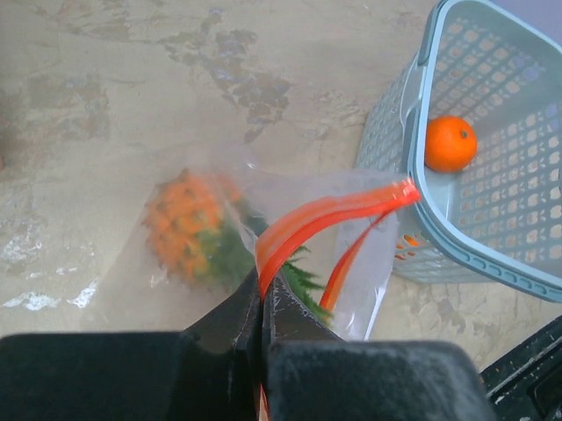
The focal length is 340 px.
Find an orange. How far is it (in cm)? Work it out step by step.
Location: (451, 142)
Edges: (451, 116), (451, 172)
Size in the image = 172 - 116 = 56 px
Real size ≈ 7.4 cm
Depth = focal length × real size / size in the image = 340 × 7.4 / 56 = 44.9 cm
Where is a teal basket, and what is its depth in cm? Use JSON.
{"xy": [486, 221], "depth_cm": 39.6}
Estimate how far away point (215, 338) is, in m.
0.073
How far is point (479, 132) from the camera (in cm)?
45.6
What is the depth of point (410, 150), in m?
0.263
